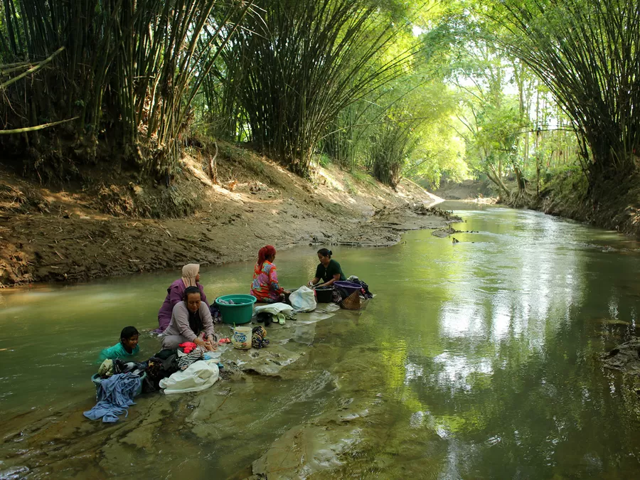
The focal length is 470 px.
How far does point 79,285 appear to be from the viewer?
6570 millimetres

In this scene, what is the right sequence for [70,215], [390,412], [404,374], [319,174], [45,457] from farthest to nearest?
[319,174] > [70,215] > [404,374] > [390,412] > [45,457]

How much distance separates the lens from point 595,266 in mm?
8312

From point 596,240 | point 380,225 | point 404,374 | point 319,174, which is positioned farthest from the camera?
point 319,174

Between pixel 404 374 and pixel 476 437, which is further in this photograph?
pixel 404 374

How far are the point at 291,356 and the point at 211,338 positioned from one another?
2.43 feet

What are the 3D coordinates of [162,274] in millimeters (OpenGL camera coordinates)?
(-2440, -529, -7355)

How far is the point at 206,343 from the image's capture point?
4.20 meters

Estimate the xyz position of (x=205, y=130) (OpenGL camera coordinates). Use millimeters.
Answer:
(-2922, 2804, -12156)

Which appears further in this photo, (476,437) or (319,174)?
(319,174)

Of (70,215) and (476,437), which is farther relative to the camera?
(70,215)

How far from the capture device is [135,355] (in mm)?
4129

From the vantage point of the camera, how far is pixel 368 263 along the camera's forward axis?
8.73 meters

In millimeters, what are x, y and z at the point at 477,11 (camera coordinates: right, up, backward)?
(4147, 6029, -12500)

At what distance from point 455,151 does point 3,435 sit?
34720mm

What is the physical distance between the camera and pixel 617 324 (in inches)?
198

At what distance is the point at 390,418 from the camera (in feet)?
10.1

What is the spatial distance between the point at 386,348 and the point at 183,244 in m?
4.90

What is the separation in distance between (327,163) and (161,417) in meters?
16.1

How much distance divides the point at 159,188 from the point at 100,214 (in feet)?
4.14

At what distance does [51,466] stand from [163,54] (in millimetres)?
7511

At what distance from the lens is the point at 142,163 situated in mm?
8359

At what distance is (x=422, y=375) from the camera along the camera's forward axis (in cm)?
378
